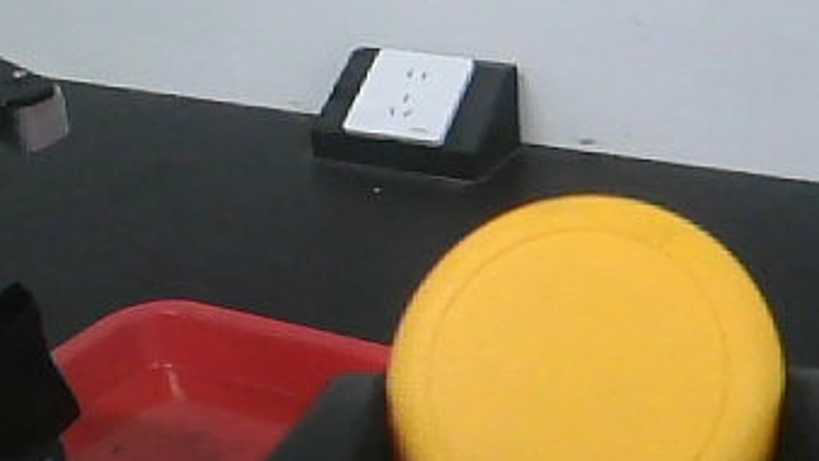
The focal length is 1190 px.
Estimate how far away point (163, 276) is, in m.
0.776
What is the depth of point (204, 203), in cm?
88.1
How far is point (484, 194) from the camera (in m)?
0.893
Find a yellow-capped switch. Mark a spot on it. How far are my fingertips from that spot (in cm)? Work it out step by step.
Where the fingertips would meet: at (576, 460), depth ≈ 12.0 cm
Yellow-capped switch: at (588, 346), depth ≈ 11.0 cm
Ahead = object depth - fingertip depth = 11.0 - 12.0 = -1.0 cm
Right of the fingertips ≈ 0.1 cm
Down from the fingertips ≈ -1.3 cm
Distance = sqrt(ahead^2 + right^2 + down^2) = sqrt((-1.0)^2 + 0.1^2 + (-1.3)^2) = 1.6 cm
